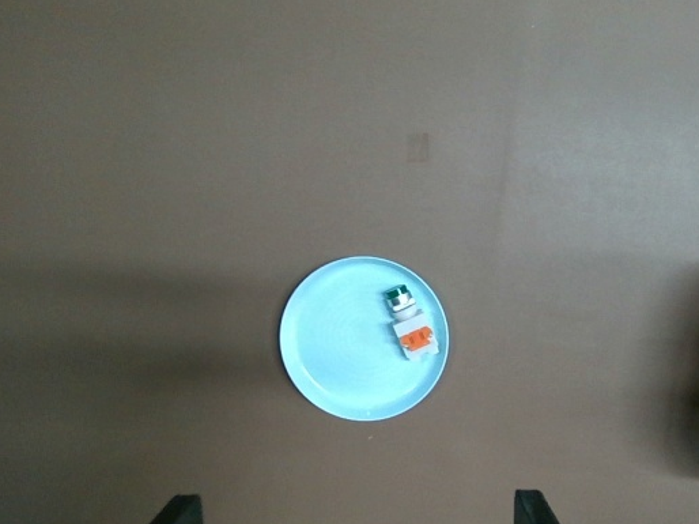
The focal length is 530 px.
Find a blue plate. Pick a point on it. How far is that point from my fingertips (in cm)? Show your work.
Where the fingertips would meet: pixel (361, 504), depth ≈ 16.4 cm
Blue plate: pixel (336, 368), depth ≈ 59.2 cm
Ahead = object depth − fingertip depth = 59.2 − 16.4 = 42.8 cm
Right of the fingertips ≈ -5.5 cm
Down from the fingertips ≈ 0.8 cm
Straight-line distance = √(ahead² + right² + down²) = √(42.8² + (-5.5)² + 0.8²) = 43.2 cm
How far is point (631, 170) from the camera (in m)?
0.556
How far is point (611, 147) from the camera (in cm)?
55.2
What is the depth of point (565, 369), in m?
0.594
